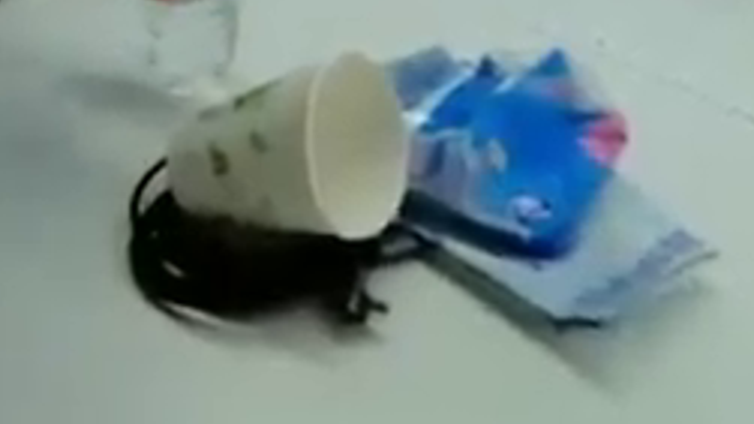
The paper cup is how far from the camera? Reply in plain English. Roughly 8.3 inches.
Find the true width of the paper cup. Reply in plain English. It measures about 2.3 inches.
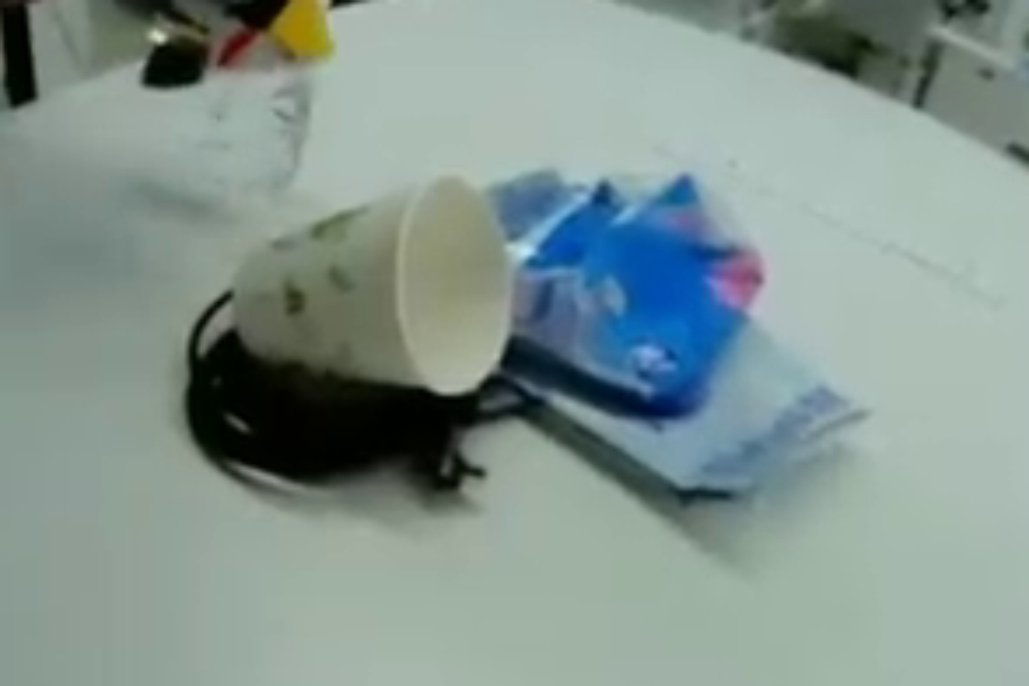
The paper cup is how far from the camera? Reply in plain English. Roughly 8.4 inches.
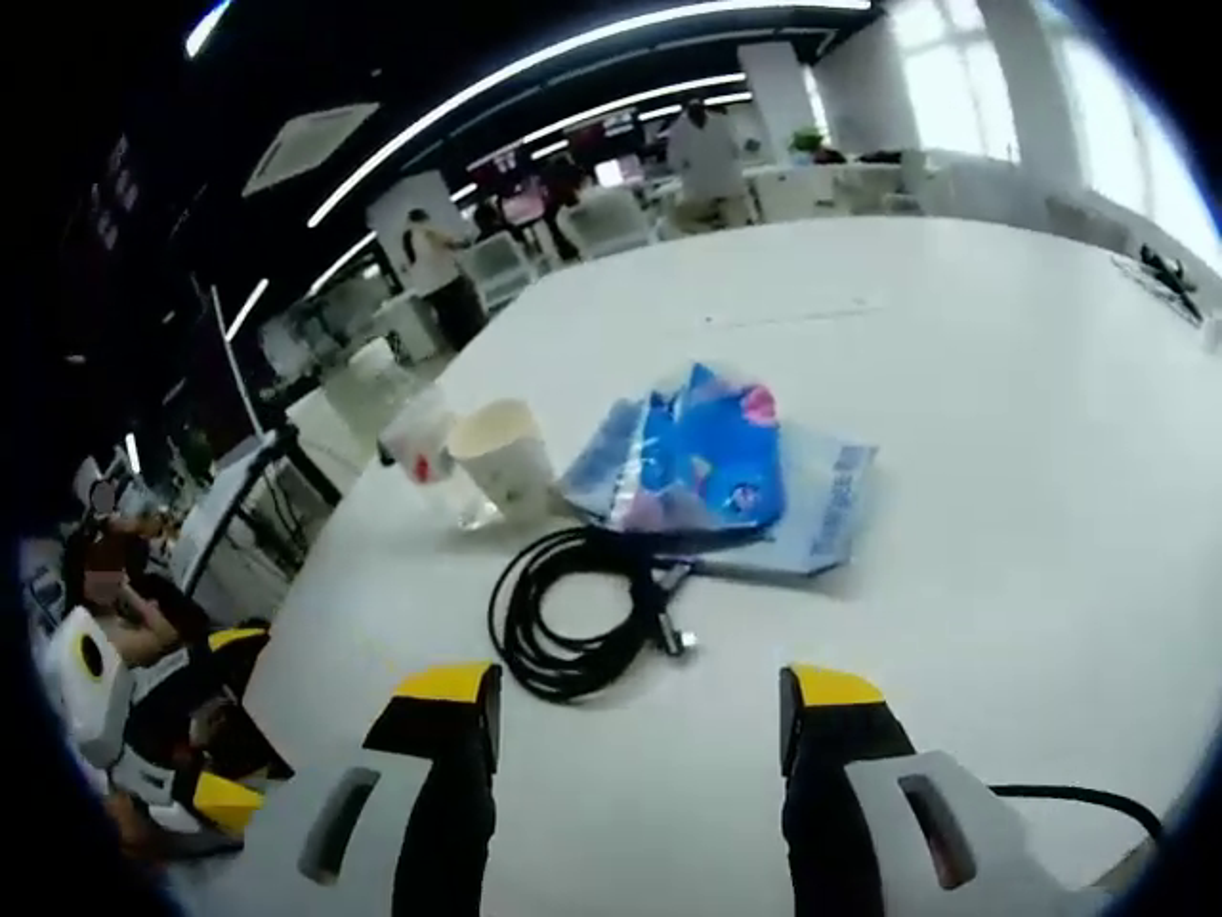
The cup at (493, 444) is how far from the camera? Reply in plain English. Roughly 10.9 inches.
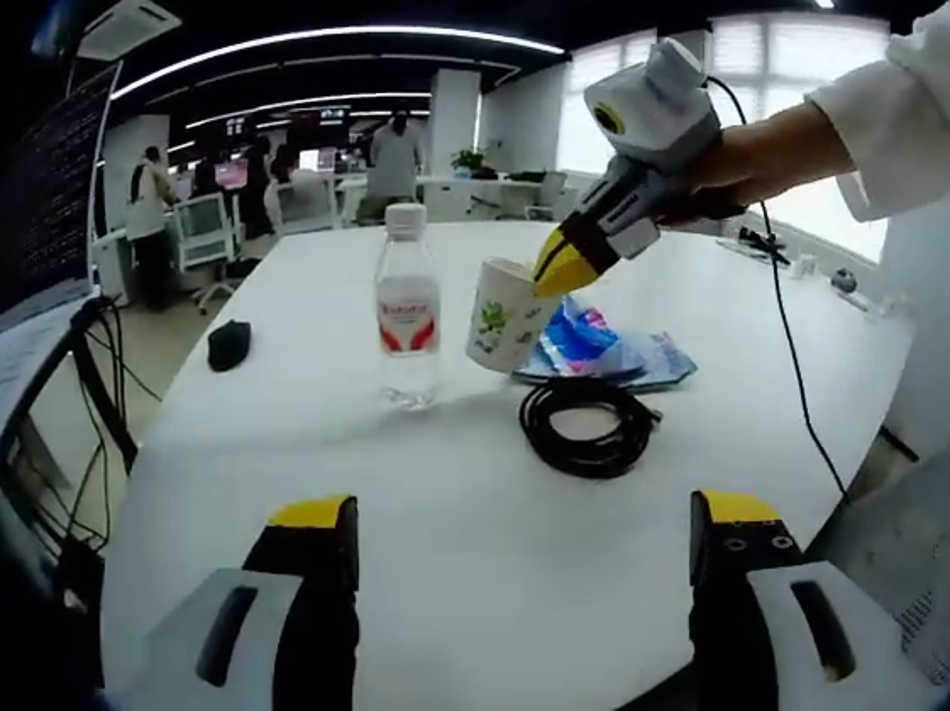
The black coil is how far from the camera? Reply in plain English. Roughly 10.7 inches.
